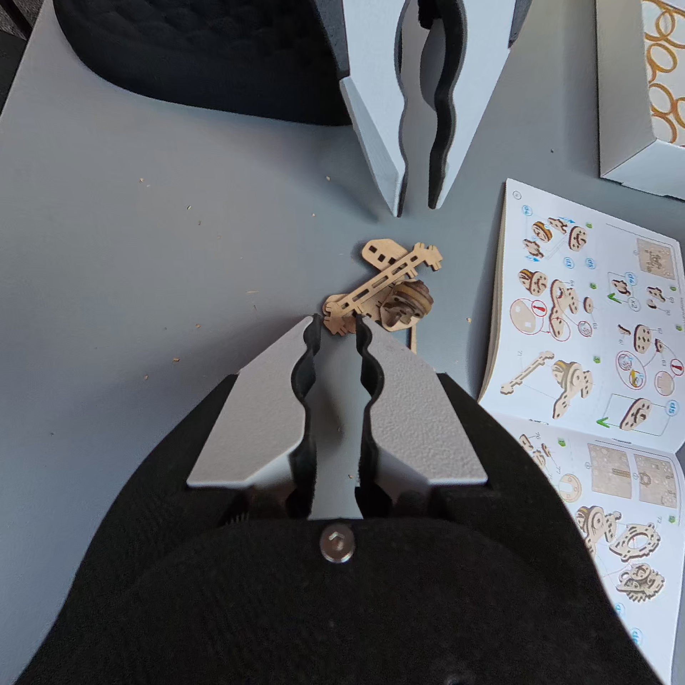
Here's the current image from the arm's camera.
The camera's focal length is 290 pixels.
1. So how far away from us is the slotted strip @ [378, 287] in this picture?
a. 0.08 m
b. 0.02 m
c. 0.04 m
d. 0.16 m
d
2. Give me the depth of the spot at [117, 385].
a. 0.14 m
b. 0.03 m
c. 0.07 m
a
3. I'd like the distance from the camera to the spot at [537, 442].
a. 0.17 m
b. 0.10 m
a
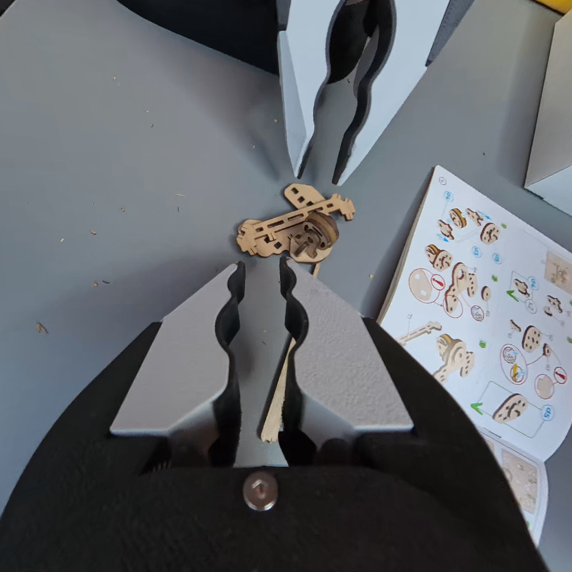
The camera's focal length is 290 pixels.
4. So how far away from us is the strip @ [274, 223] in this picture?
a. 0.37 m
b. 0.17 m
b
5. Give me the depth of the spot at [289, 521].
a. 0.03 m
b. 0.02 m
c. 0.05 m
c
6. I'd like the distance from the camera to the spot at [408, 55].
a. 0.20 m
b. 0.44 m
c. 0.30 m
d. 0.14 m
d
